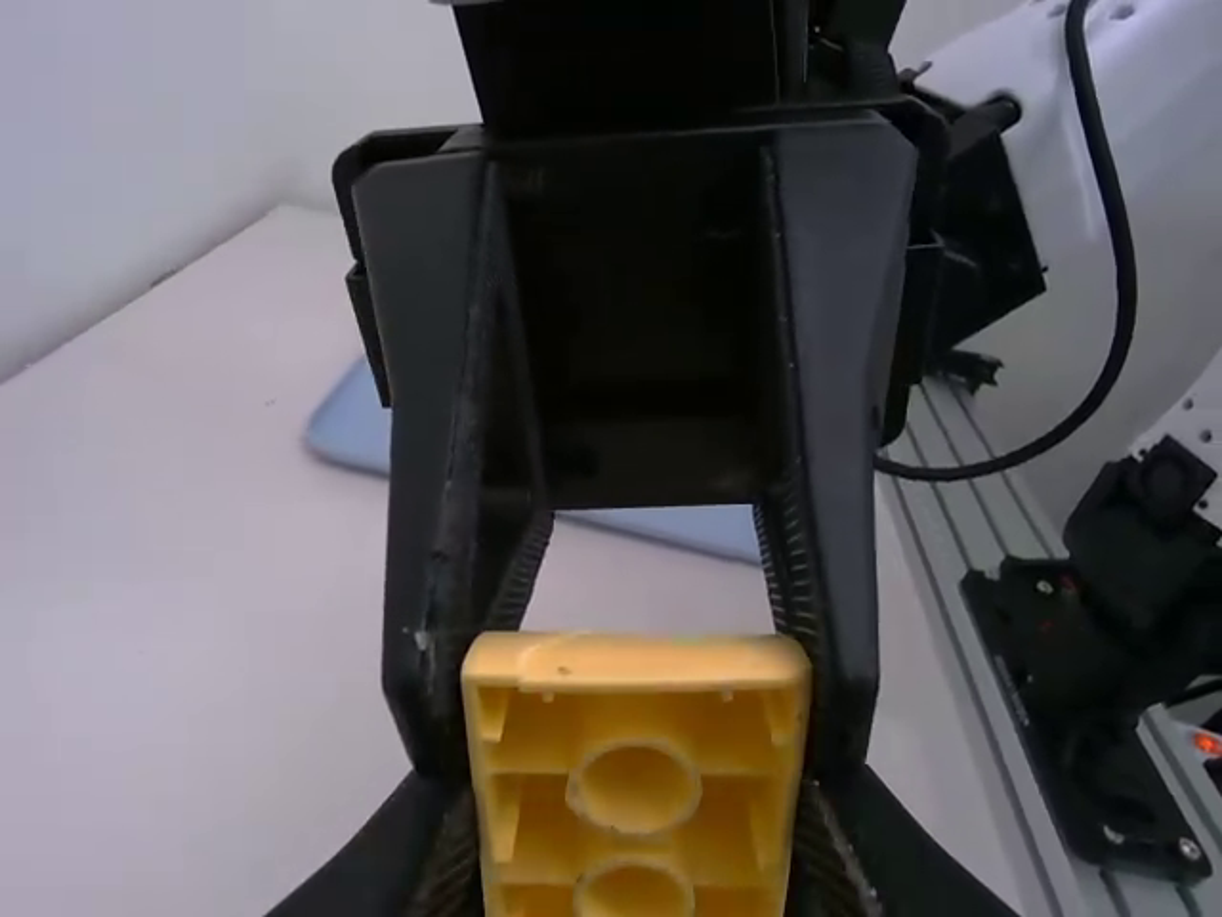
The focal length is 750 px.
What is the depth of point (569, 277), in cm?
11.8
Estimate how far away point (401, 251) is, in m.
0.095
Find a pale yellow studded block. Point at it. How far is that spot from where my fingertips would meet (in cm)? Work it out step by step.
Where the fingertips would meet: pixel (631, 736), depth ~ 9.5 cm
Pale yellow studded block: pixel (638, 759), depth ~ 7.3 cm
Forward = object depth - fingertip depth = 7.3 - 9.5 = -2.2 cm
Right of the fingertips ~ 0.1 cm
Down from the fingertips ~ -0.5 cm
Total distance = sqrt(forward**2 + right**2 + down**2) = sqrt((-2.2)**2 + 0.1**2 + (-0.5)**2) = 2.3 cm
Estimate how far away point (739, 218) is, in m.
0.112
